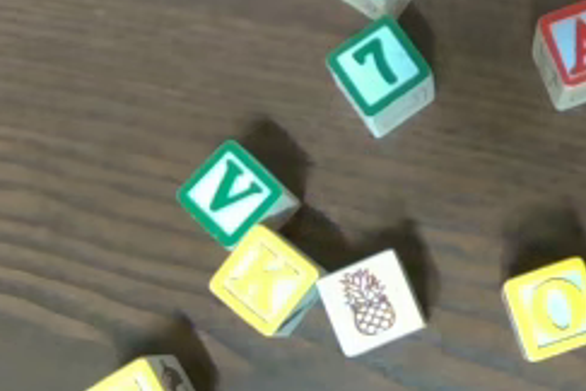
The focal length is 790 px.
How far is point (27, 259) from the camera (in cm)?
32.3
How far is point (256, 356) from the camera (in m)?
0.311
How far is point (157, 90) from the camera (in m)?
0.327
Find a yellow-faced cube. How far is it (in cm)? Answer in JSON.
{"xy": [551, 298], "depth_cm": 27.5}
